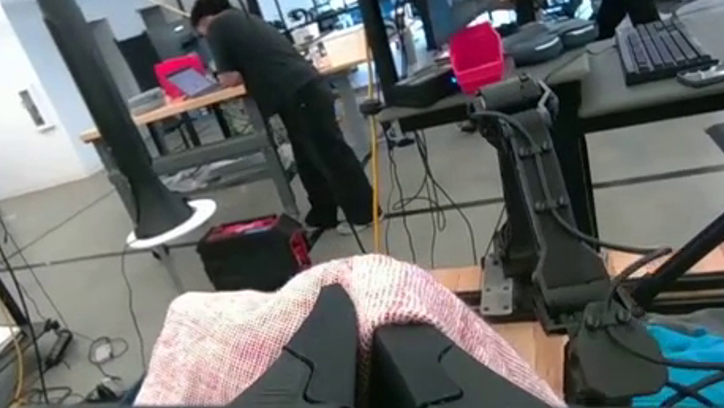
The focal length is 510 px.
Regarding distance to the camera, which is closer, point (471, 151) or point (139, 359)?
point (139, 359)

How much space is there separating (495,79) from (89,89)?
59.20 inches

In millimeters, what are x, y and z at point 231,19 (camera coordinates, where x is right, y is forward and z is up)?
(-691, 2665, 968)

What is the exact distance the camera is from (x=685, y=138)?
10.195ft

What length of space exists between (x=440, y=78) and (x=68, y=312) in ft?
9.515

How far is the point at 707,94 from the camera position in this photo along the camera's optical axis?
104.9 centimetres

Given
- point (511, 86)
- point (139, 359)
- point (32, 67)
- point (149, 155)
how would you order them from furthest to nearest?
point (32, 67), point (139, 359), point (149, 155), point (511, 86)

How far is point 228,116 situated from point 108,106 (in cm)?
147.8

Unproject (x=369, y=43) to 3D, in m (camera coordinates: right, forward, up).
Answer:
(0.013, 1.276, 0.392)

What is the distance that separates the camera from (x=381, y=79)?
1.307 metres

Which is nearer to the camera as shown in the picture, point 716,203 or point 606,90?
point 606,90

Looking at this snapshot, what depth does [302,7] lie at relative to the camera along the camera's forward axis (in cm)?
397.3

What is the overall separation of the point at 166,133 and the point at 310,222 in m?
1.198

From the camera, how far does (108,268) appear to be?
11.631 ft

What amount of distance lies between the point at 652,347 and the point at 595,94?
0.890 meters

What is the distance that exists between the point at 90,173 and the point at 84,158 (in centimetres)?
16.4

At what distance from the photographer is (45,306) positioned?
10.172 feet

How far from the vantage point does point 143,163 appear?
1.987 m

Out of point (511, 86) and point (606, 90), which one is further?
point (606, 90)

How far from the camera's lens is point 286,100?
2731 millimetres

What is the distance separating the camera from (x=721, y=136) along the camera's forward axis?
296.4cm

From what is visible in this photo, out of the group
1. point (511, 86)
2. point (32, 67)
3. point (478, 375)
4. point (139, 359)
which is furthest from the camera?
point (32, 67)

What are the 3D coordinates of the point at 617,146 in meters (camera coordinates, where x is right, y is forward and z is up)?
(1.533, 3.276, 0.346)
